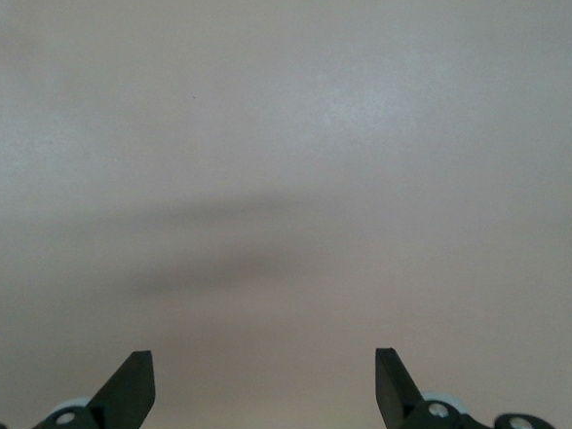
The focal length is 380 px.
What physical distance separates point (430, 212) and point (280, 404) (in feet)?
1.368

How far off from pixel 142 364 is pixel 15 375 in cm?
69.5

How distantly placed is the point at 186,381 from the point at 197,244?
0.247 metres

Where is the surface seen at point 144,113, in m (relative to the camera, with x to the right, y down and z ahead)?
(-0.217, -0.155, 0.579)

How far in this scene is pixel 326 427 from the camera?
2.172 feet

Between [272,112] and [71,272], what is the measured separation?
0.422m

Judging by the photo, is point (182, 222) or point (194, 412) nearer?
point (182, 222)

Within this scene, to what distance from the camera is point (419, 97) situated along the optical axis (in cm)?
56.1

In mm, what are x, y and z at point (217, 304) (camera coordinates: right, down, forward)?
(-114, 151, 628)

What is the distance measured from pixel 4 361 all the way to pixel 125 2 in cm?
62.6

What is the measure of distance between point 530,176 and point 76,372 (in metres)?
0.817

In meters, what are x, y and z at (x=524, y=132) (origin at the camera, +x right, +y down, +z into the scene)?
(0.362, -0.124, 0.564)

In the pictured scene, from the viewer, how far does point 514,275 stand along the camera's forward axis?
1.979 ft

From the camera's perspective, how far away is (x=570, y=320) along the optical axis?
24.15 inches

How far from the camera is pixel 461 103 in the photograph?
1.838 ft

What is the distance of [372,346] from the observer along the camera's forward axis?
63.3cm

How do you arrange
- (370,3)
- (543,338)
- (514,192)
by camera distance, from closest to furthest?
(370,3)
(514,192)
(543,338)

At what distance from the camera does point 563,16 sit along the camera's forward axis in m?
0.532

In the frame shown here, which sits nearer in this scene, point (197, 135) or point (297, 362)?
point (197, 135)

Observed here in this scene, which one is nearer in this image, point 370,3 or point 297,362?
point 370,3

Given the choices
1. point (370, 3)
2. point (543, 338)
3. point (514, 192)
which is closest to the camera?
point (370, 3)

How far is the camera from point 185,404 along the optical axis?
0.659 m

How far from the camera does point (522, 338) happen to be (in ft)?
2.039
